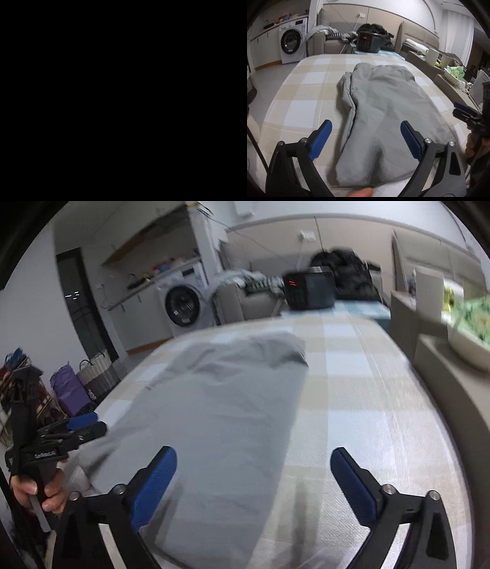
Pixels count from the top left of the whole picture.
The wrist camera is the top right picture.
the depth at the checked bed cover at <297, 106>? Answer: 8.1 inches
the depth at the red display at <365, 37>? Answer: 33.2 inches
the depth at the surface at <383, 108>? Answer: 8.3 inches
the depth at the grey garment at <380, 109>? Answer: 8.3 inches
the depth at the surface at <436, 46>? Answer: 110.0 inches
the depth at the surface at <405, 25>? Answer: 86.8 inches
